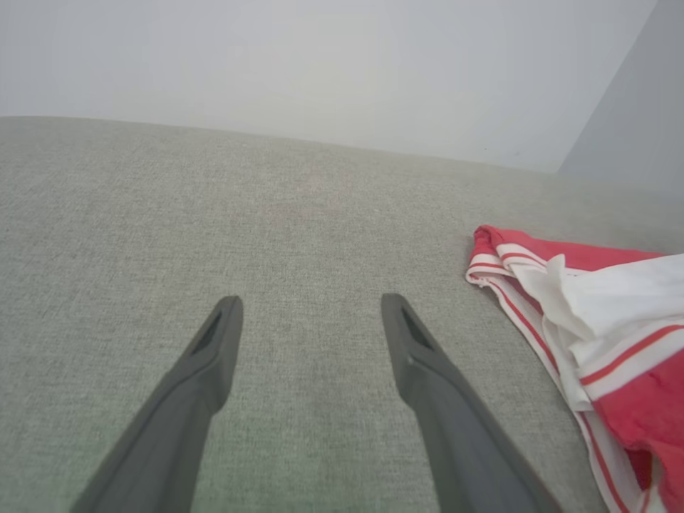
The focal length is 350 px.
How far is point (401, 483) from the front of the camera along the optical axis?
0.144 meters

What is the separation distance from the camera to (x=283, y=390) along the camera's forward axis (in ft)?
0.520

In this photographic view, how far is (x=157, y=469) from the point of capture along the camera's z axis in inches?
2.28

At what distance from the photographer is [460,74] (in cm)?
56.2

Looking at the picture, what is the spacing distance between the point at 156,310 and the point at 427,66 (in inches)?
21.61

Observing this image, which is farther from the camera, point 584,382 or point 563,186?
point 563,186

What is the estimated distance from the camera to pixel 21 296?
16.5 centimetres

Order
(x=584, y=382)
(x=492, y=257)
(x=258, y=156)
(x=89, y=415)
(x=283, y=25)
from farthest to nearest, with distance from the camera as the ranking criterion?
(x=283, y=25) → (x=258, y=156) → (x=492, y=257) → (x=584, y=382) → (x=89, y=415)

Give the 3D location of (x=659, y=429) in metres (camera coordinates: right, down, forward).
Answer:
(0.135, 0.074, 0.153)

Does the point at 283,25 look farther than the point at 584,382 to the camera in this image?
Yes

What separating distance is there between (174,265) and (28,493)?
0.117 m

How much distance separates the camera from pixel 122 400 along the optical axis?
14.2 cm

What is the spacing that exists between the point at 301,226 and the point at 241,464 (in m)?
0.149

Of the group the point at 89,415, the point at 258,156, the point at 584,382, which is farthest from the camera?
the point at 258,156

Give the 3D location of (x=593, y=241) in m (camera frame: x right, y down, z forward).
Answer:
(0.211, -0.013, 0.303)

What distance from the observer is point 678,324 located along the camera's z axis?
17.9 centimetres

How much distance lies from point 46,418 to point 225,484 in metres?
0.078

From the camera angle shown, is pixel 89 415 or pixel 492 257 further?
pixel 492 257

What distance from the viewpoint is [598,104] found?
2.038 ft

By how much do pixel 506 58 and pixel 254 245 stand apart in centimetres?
55.6

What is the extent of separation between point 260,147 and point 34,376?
265mm

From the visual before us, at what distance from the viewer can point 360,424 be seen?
0.155 metres

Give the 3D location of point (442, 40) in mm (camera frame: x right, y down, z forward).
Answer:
(153, -331, 526)
